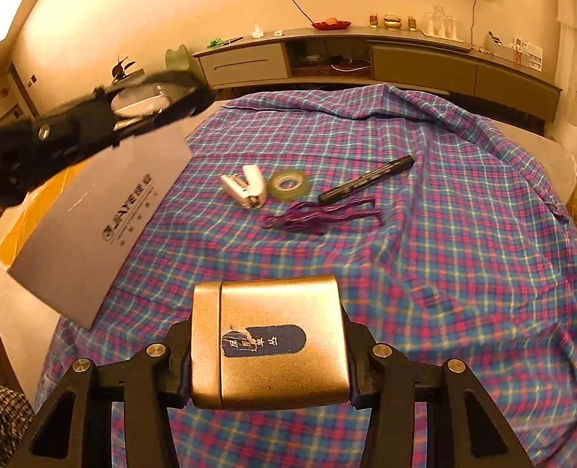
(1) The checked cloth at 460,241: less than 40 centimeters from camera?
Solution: yes
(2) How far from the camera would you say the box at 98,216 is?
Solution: 22.7 centimeters, roughly.
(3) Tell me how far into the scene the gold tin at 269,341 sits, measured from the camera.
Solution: Estimated at 7.8 centimeters.
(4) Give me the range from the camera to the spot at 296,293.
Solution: Close to 8.8 centimeters.
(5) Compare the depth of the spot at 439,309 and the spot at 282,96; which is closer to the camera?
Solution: The spot at 439,309 is the nearer one.
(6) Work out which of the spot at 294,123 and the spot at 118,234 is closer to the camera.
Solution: The spot at 118,234, I think.
